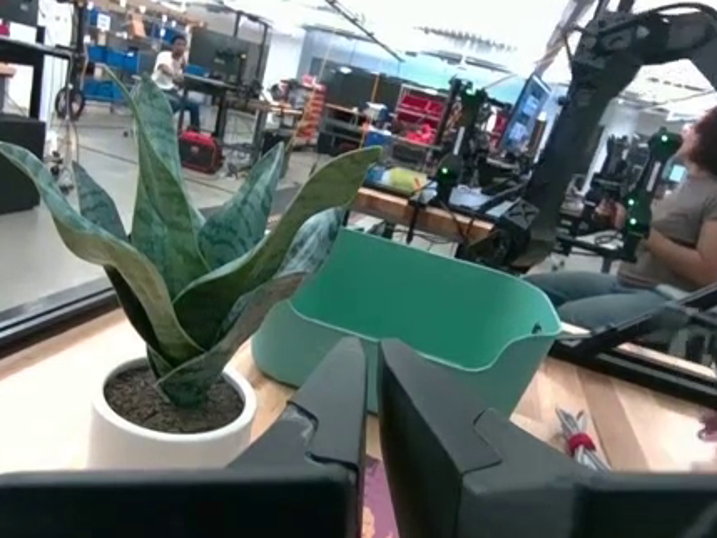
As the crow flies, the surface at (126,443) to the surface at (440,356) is 16 inches.
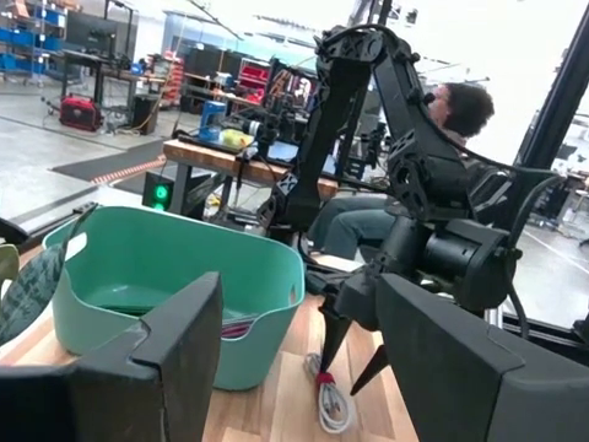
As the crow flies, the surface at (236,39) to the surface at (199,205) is 141 inches.
